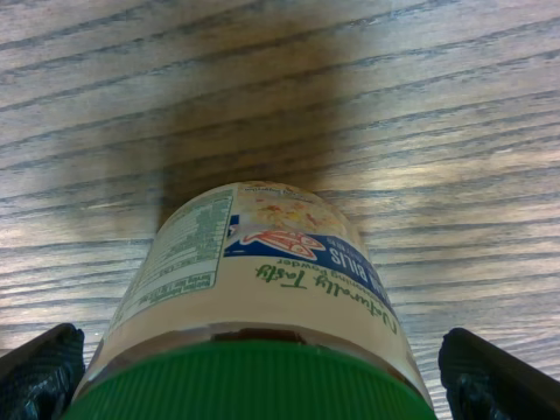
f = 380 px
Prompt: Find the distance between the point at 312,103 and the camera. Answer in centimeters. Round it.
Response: About 10 centimeters.

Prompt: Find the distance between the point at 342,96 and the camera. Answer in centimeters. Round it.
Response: About 10 centimeters.

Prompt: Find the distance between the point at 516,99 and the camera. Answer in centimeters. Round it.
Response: About 10 centimeters.

